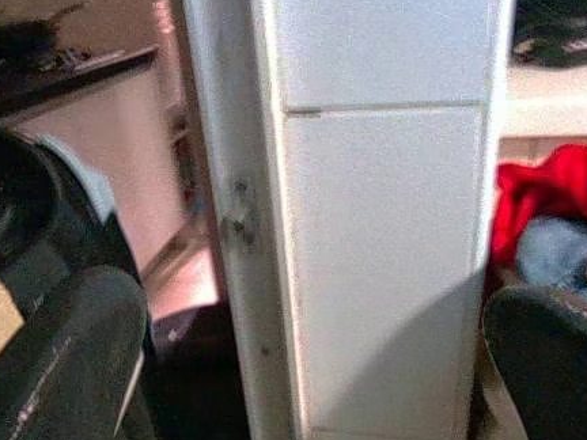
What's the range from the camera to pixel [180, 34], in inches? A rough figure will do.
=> 14in
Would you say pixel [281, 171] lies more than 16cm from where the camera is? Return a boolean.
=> true
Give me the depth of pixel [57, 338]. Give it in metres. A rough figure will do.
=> 0.07m
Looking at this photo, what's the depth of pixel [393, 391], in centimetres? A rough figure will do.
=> 44cm
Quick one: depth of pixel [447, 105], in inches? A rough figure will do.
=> 13in
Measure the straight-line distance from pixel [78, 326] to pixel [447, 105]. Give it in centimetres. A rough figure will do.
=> 30cm
